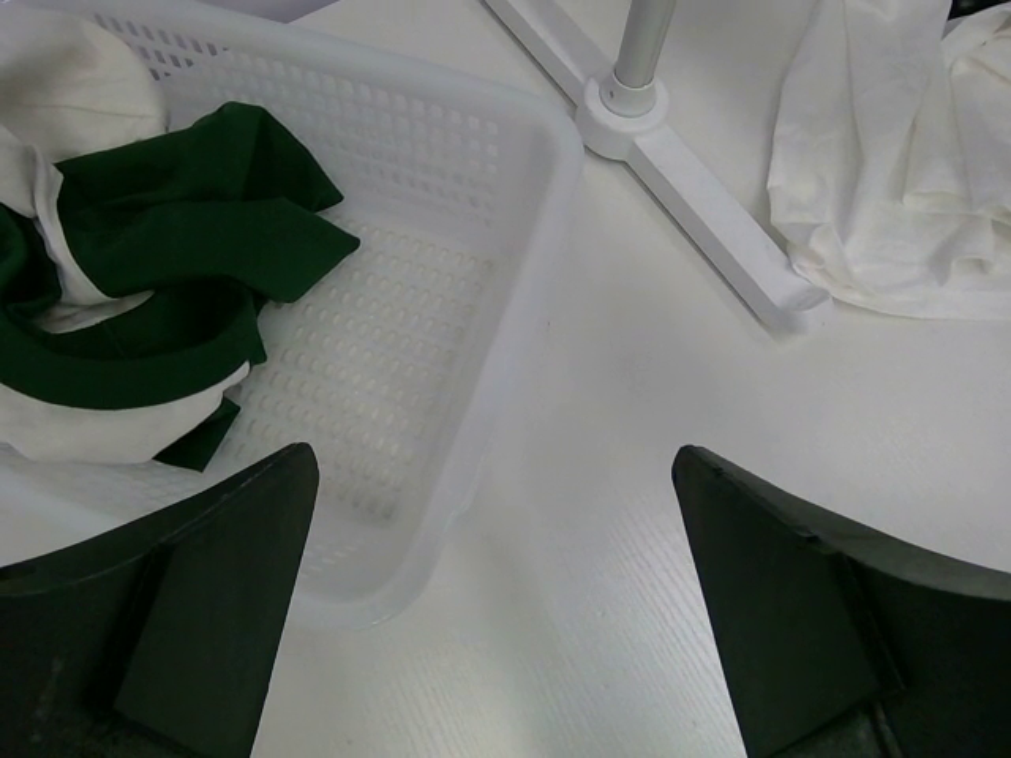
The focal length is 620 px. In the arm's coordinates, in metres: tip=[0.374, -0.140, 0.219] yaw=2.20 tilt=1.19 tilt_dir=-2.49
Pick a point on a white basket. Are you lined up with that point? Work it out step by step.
White basket: at (387, 371)
Going straight down, the gripper lands at: (519, 536)
Offset right in the picture: about -0.079 m
Offset up in the picture: about 0.095 m
Picture right, in the arm's axes = (cos(yaw), sin(yaw)) = (cos(2.20), sin(2.20)) = (-0.589, 0.808)
Picture up, in the arm's axes = (-sin(yaw), cos(yaw)) = (-0.808, -0.589)
Move = offset right * picture right + offset up * picture up = -0.079 * (-0.589, 0.808) + 0.095 * (-0.808, -0.589) = (-0.030, -0.120) m
Goal = tip + move = (0.374, -0.140) + (-0.030, -0.120) = (0.344, -0.260) m
Length of the move = sqrt((-0.030)^2 + (-0.120)^2) = 0.124 m
Lined up (within 0.02 m)? 0.124 >= 0.02, so no
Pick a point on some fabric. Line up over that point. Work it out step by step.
Fabric: at (890, 177)
Going straight down, the gripper lands at: (519, 536)
Offset right in the picture: about 0.240 m
Offset up in the picture: about 0.226 m
Picture right, in the arm's axes = (cos(yaw), sin(yaw)) = (cos(2.20), sin(2.20)) = (-0.589, 0.808)
Picture up, in the arm's axes = (-sin(yaw), cos(yaw)) = (-0.808, -0.589)
Move = offset right * picture right + offset up * picture up = 0.240 * (-0.589, 0.808) + 0.226 * (-0.808, -0.589) = (-0.324, 0.061) m
Goal = tip + move = (0.374, -0.140) + (-0.324, 0.061) = (0.050, -0.079) m
Length of the move = sqrt((-0.324)^2 + 0.061^2) = 0.330 m
Lined up before moving (within 0.02 m)? 0.330 >= 0.02, so no
